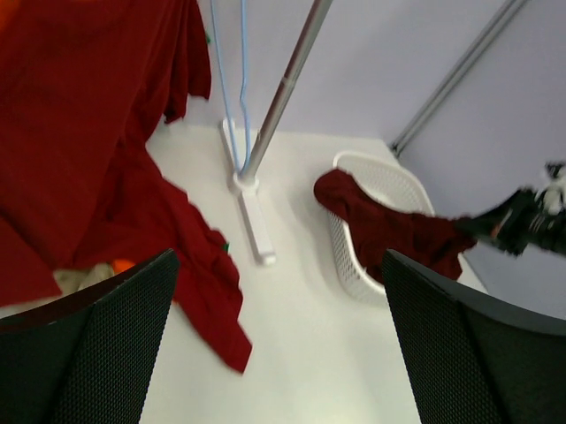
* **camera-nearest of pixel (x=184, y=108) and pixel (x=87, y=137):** pixel (x=87, y=137)
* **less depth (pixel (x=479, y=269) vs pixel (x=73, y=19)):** pixel (x=73, y=19)
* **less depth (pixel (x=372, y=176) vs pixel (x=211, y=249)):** pixel (x=211, y=249)
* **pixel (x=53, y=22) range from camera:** 27.8 cm
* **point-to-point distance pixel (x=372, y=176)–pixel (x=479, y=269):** 38.1 cm
